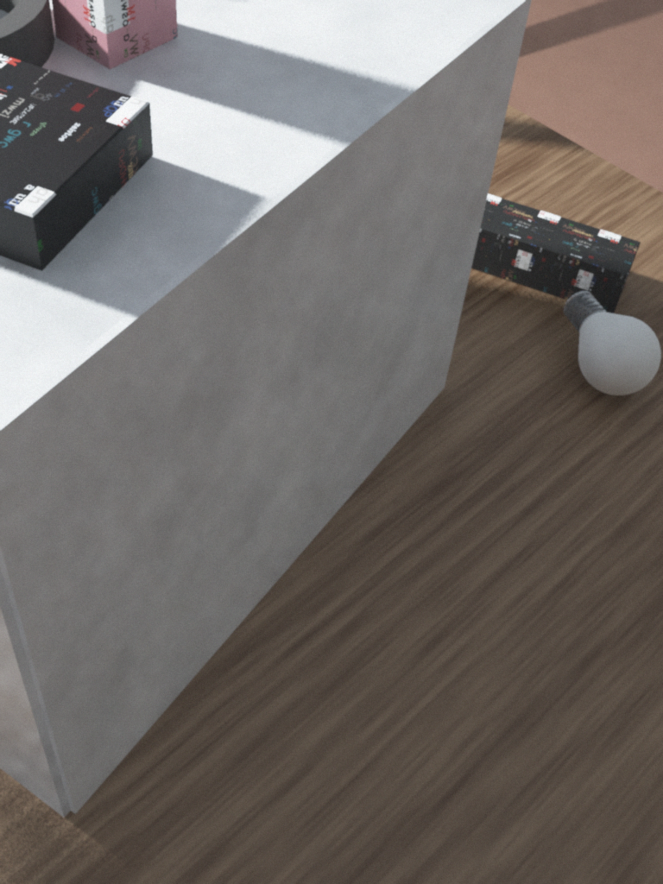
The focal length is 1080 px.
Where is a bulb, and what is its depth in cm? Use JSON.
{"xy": [612, 346], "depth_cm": 77.0}
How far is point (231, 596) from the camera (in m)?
0.62
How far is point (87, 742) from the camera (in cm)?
54.5
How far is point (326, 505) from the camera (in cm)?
69.5
